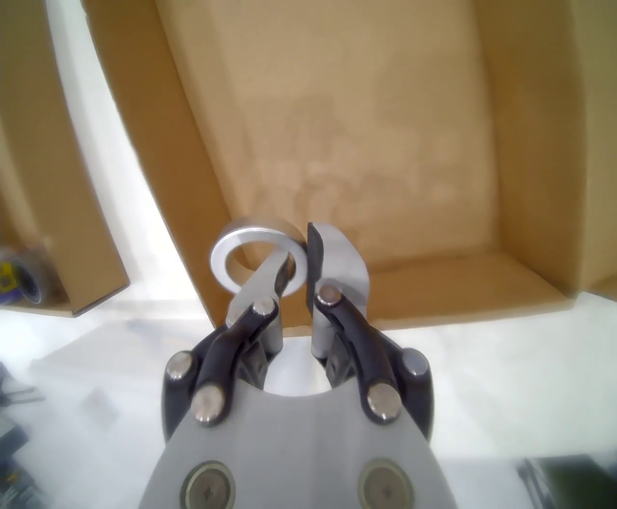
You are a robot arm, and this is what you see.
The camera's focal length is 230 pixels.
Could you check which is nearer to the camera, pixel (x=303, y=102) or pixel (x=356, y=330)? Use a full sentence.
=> Checking pixel (x=303, y=102) against pixel (x=356, y=330), the one with less depth is pixel (x=356, y=330).
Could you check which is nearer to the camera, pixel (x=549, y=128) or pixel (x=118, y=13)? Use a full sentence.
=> Checking pixel (x=549, y=128) against pixel (x=118, y=13), the one with less depth is pixel (x=549, y=128).
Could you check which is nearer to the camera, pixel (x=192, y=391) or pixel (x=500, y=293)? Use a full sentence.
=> Checking pixel (x=192, y=391) against pixel (x=500, y=293), the one with less depth is pixel (x=192, y=391).
